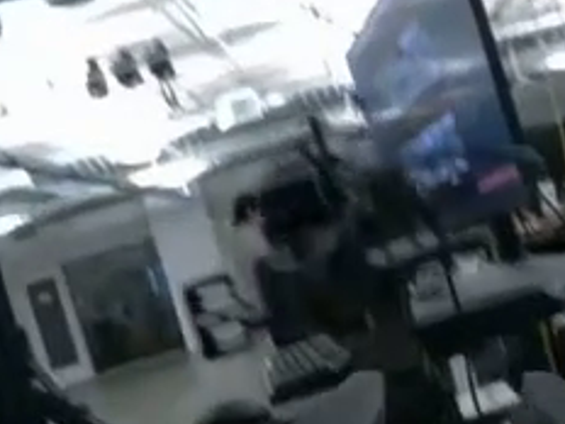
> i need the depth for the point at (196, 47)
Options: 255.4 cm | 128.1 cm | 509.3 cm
509.3 cm
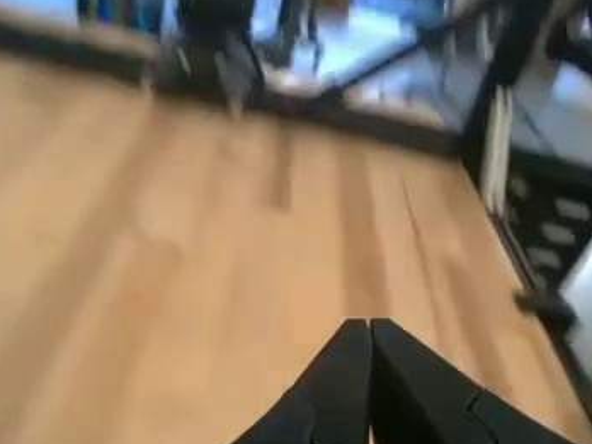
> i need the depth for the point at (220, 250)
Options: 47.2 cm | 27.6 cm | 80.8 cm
47.2 cm
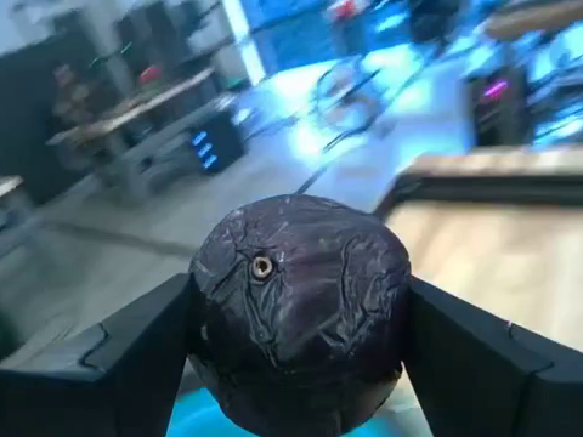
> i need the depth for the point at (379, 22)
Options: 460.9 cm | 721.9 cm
460.9 cm
